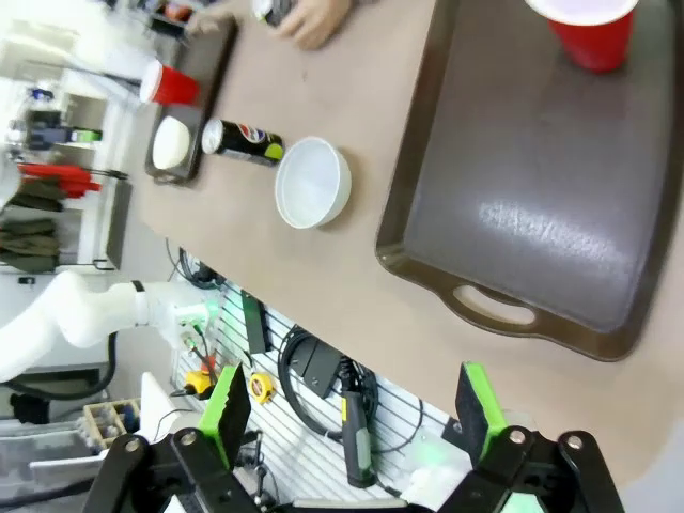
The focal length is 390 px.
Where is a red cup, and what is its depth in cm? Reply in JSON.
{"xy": [165, 86], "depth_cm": 69.5}
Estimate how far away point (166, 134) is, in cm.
76.8
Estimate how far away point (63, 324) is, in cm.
67.8
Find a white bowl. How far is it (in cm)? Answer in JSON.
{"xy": [314, 176], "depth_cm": 52.6}
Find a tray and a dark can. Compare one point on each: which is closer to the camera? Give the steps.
Tray: pixel (535, 187), depth ≈ 33.2 cm
Dark can: pixel (238, 141), depth ≈ 51.1 cm
Comparison: 33.2 < 51.1
Closer: tray
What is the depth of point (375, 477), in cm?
61.2
